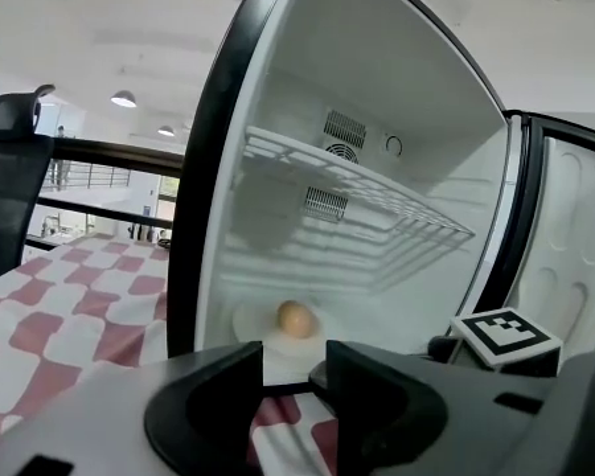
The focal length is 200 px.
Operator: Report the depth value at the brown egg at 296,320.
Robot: It's 22.7 centimetres away.
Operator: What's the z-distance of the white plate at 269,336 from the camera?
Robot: Depth: 22.0 centimetres.
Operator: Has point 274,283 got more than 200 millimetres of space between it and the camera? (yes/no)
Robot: Yes.
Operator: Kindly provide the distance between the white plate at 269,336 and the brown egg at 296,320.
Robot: Around 3.8 centimetres, point to point.
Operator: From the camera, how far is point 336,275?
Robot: That's 41.7 centimetres.
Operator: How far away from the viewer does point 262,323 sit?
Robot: It's about 23.7 centimetres away.
